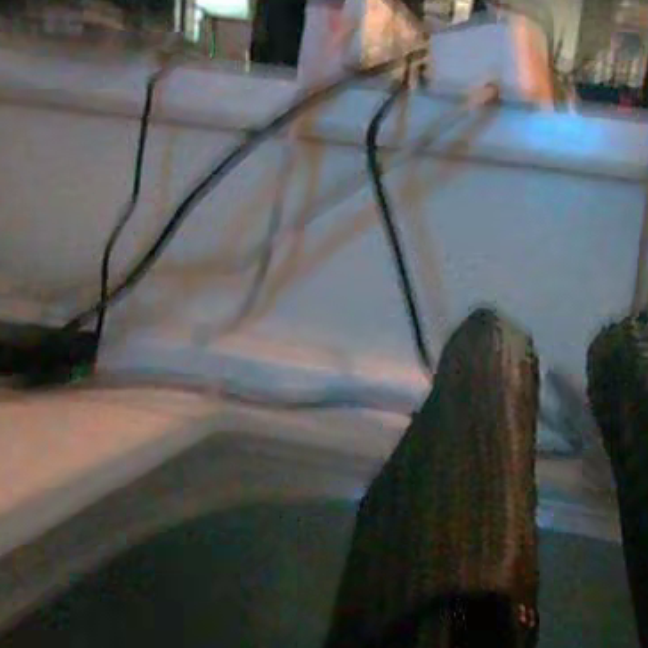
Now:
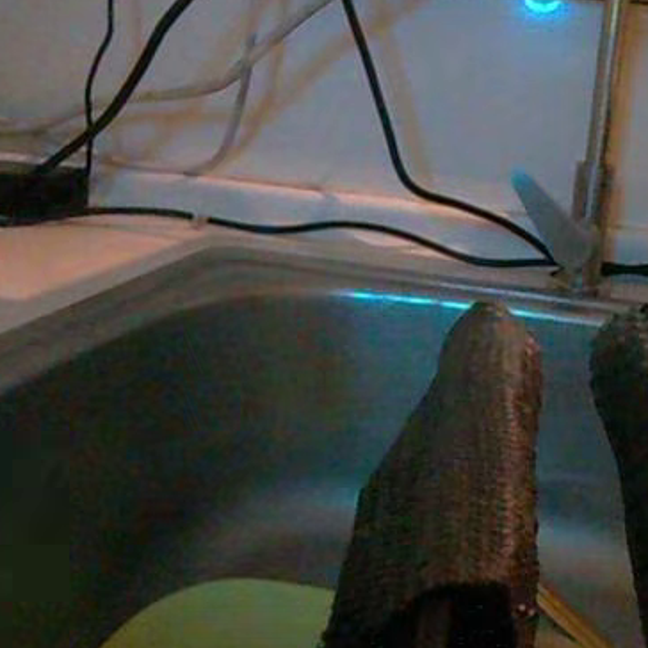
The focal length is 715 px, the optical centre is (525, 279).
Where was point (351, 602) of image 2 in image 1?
on the gripper
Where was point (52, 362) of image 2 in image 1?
[20, 616]
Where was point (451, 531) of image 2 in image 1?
on the gripper
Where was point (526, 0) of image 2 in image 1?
[564, 181]
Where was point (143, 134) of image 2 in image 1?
[159, 295]
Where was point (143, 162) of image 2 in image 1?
[157, 324]
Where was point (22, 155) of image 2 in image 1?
[32, 316]
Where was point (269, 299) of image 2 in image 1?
[276, 502]
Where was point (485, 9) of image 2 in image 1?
[520, 187]
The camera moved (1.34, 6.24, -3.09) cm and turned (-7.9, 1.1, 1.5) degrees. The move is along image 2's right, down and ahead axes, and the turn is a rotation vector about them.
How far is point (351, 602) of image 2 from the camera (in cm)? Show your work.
Same point in image 1: it moves with the camera, so can't triangulate
Depth: about 6.0 cm
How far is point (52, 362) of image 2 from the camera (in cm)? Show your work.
Same point in image 1: (20, 616)
Lens distortion: small
Corrected for the turn = (20, 616) rotated by (7.9, -1.1, -1.5) degrees = (35, 518)
Disparity in y = 518 - 362 = 156 px
Pixels from centre = 518 - 279 = 239 px
Depth = (focal length * move down - pixels from centre * move ahead) / disparity = (715 * 6.24 - 239 * (-3.09)) / 156 = (4461.6 - (-738.51)) / 156 = 5200.11 / 156 = 33.3 cm
